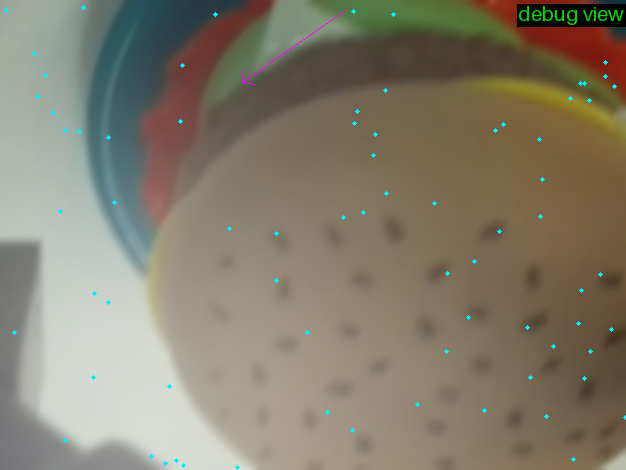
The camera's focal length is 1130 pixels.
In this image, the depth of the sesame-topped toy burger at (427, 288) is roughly 136 millimetres.
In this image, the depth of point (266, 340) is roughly 145 millimetres.
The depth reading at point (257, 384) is 149 millimetres.
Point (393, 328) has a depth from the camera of 139 millimetres.
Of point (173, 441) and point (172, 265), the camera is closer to point (172, 265).
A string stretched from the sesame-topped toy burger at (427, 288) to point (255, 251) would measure 21 millimetres.
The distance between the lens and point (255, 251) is 141 millimetres.
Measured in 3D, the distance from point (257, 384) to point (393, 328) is 21 millimetres.
